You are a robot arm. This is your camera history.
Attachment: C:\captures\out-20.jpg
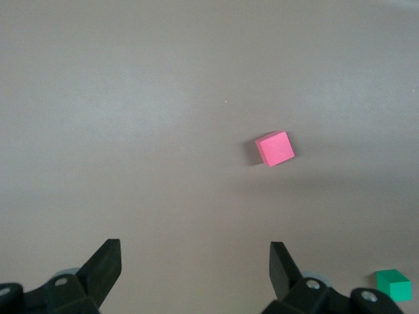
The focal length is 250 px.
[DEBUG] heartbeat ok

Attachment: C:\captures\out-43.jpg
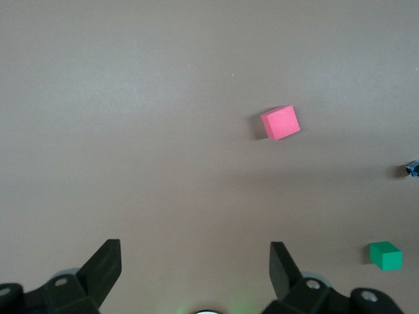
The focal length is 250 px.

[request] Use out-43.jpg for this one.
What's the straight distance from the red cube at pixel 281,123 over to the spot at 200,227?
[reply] 33 cm
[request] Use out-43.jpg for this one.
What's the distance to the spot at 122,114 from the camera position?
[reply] 60 cm
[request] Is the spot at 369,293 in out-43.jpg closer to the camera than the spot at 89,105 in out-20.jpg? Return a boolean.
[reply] true
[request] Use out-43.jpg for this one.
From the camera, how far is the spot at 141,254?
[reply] 67 cm
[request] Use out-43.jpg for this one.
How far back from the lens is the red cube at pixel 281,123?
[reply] 55 cm
